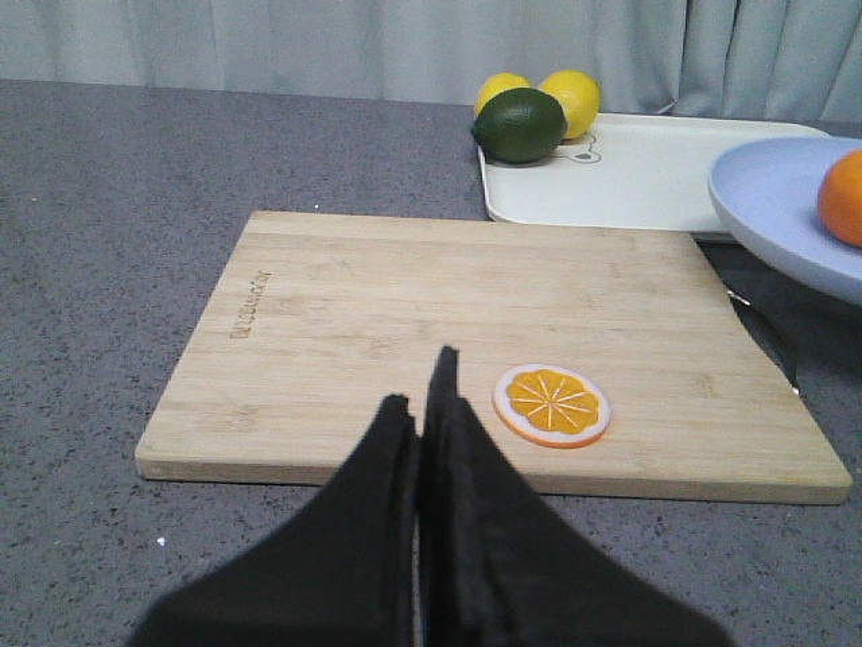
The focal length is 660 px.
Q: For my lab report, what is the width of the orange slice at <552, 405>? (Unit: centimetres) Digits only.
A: 5.8
